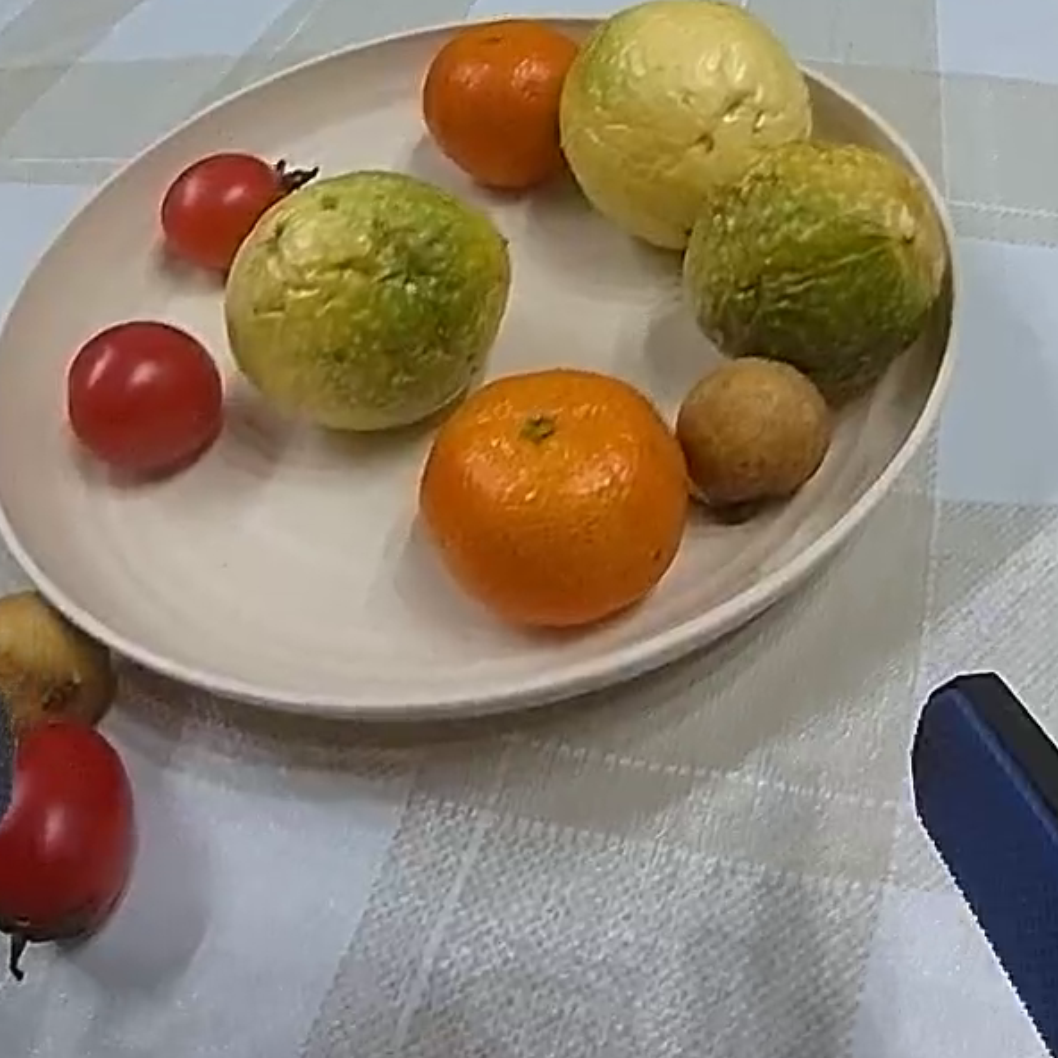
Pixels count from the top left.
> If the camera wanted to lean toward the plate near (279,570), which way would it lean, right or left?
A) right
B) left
B) left
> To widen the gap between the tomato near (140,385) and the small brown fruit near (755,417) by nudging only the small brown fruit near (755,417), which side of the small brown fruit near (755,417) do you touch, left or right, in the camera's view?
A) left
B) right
A) left
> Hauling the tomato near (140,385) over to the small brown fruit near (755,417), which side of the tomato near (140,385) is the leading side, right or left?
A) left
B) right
B) right
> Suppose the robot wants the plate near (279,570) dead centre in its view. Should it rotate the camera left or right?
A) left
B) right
A) left
